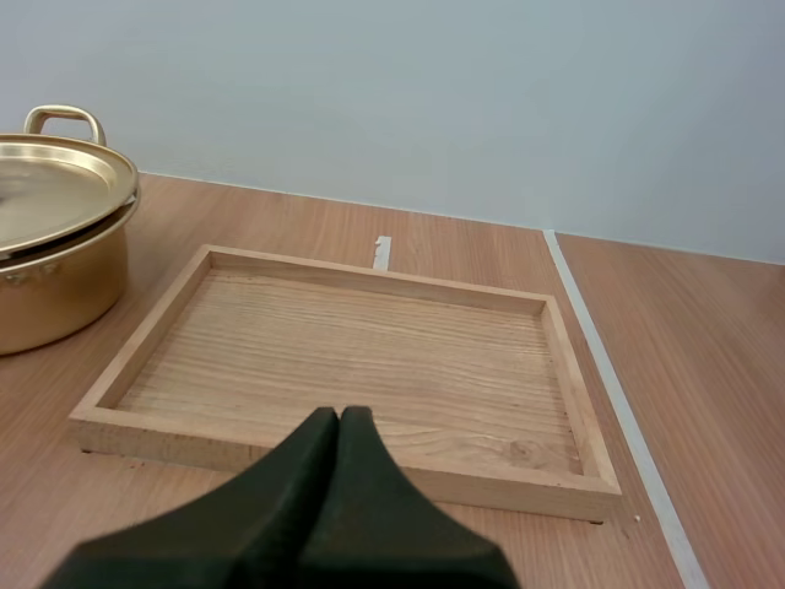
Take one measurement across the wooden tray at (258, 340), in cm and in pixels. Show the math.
Actual size ≈ 25.9 cm
Edge pixels: (125, 344), (592, 412)
Apparent size = √((592 - 125)² + (412 - 344)²) = 472 px
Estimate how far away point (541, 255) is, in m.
0.44
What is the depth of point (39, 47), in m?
0.41
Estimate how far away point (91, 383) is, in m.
0.26
